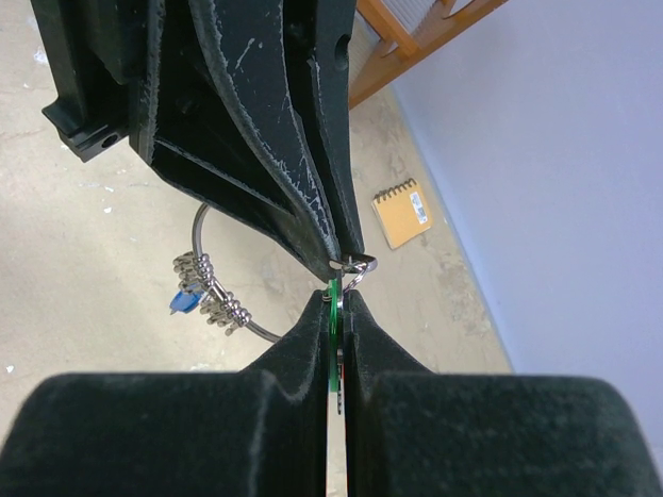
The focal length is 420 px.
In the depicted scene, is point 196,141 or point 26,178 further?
point 26,178

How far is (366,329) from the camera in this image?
0.103m

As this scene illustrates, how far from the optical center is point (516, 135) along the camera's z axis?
0.611m

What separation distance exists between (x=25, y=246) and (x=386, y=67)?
45.3cm

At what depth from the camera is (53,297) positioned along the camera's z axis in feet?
1.279

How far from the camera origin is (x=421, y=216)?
2.198 feet

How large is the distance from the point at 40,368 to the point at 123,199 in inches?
6.95

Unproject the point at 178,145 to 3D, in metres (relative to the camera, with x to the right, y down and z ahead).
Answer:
(-0.047, -0.032, 0.130)

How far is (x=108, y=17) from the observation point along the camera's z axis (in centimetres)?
8.2

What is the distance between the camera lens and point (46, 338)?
1.251 ft

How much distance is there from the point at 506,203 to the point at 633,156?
7.36 inches

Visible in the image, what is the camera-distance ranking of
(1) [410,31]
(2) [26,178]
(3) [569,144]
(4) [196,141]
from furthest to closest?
(3) [569,144] > (1) [410,31] > (2) [26,178] > (4) [196,141]

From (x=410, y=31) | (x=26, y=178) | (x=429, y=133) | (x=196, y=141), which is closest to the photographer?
(x=196, y=141)

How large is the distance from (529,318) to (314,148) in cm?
71.1

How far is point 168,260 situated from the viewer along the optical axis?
17.80 inches

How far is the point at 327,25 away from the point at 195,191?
75 millimetres

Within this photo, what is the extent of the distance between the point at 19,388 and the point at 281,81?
0.407 m

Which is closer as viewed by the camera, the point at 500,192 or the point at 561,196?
the point at 561,196

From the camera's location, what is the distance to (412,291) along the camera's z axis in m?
0.649

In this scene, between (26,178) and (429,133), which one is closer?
(26,178)

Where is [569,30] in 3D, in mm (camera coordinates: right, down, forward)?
(297, -272, 511)

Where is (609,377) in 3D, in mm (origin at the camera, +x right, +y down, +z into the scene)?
(453, 210, 663)

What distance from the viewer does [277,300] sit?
1.696 ft
